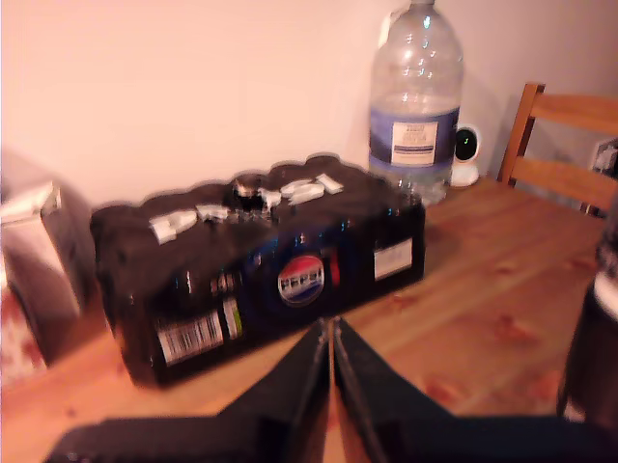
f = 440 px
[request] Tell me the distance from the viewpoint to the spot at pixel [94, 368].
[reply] 49.0 centimeters.
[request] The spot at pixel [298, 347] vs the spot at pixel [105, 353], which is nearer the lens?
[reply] The spot at pixel [298, 347].
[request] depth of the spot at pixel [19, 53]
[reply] 50.2 centimeters.
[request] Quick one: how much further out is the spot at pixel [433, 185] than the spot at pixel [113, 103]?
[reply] 20.3 centimeters.
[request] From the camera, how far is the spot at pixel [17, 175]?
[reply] 55.6 centimeters.
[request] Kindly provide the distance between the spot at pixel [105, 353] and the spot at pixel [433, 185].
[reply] 57.2 centimeters.
